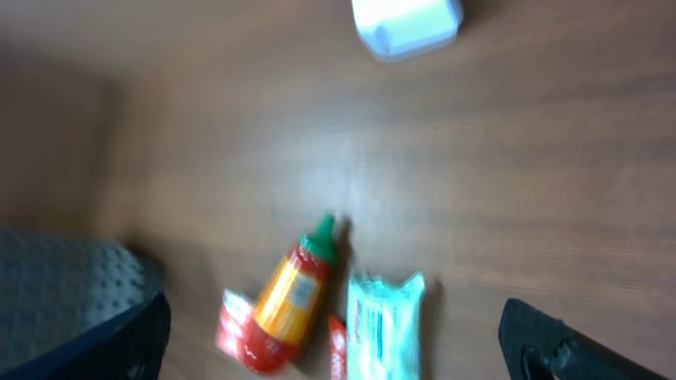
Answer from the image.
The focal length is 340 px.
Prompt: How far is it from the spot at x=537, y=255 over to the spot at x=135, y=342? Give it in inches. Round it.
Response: ~11 in

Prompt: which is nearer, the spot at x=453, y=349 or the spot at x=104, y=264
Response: The spot at x=453, y=349

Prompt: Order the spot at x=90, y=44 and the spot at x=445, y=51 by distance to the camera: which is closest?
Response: The spot at x=445, y=51

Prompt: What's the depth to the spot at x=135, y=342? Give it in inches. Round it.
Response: ~3 in

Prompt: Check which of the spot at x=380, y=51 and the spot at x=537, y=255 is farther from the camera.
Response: The spot at x=380, y=51

